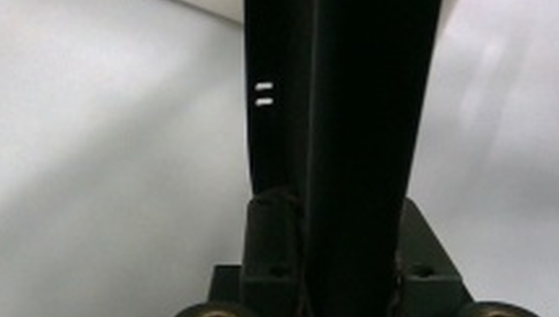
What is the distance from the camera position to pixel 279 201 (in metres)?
0.110

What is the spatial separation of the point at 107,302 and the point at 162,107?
0.360 feet

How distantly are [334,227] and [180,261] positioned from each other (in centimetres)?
15.0

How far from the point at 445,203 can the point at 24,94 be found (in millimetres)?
203

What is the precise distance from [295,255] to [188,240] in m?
0.139

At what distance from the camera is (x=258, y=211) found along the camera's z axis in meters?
0.104

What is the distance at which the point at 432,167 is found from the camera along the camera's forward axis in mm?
276

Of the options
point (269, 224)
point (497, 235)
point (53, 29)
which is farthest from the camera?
point (53, 29)

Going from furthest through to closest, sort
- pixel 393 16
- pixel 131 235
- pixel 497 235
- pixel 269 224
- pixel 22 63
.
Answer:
pixel 22 63 > pixel 497 235 > pixel 131 235 > pixel 269 224 > pixel 393 16

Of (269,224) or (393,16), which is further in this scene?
(269,224)

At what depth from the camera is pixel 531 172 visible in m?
0.287

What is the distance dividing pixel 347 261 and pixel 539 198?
23.2cm

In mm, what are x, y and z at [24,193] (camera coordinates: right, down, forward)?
(-102, 14, 224)

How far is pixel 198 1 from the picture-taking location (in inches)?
13.00

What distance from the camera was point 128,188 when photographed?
0.768 ft

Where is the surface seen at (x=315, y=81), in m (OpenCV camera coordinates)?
(0.004, -0.009, 0.066)

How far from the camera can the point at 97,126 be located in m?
0.258

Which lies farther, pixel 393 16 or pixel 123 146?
pixel 123 146

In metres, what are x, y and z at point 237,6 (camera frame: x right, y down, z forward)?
(-0.023, -0.083, 0.320)

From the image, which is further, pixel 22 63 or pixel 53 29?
pixel 53 29

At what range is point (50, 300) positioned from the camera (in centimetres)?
19.1

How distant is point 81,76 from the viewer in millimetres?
282

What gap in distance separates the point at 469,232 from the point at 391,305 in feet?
0.606
